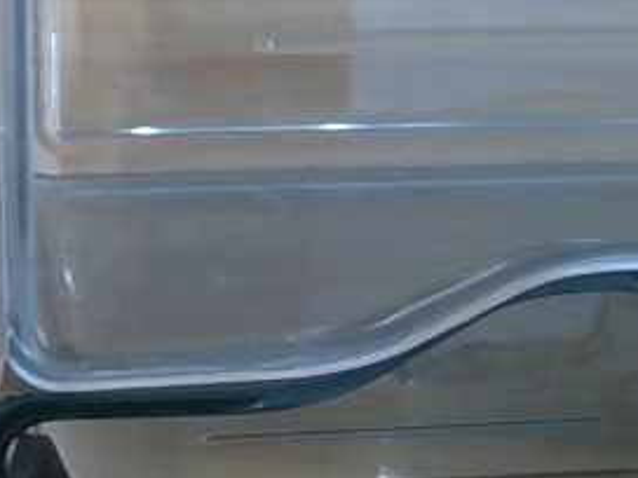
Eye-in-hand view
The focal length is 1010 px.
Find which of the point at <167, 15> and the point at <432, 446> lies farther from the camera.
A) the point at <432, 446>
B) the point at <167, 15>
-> A
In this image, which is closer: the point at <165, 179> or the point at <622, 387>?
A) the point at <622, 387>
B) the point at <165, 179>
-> B
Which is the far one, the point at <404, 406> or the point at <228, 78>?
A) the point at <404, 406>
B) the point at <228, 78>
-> A
